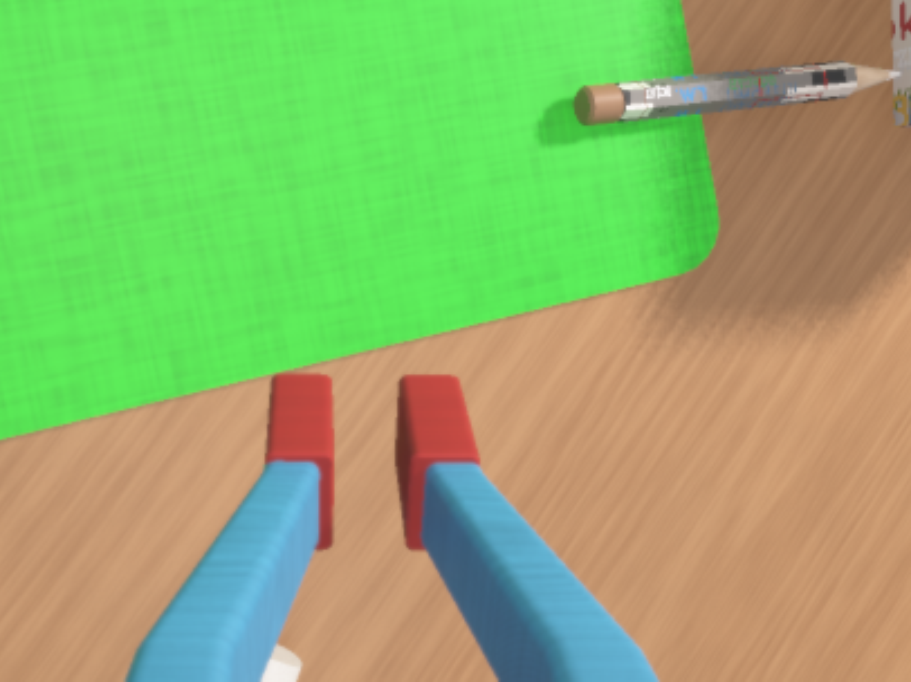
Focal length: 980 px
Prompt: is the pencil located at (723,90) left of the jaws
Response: nope

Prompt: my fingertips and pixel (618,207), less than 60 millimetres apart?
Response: nope

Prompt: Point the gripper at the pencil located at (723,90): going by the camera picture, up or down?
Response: up

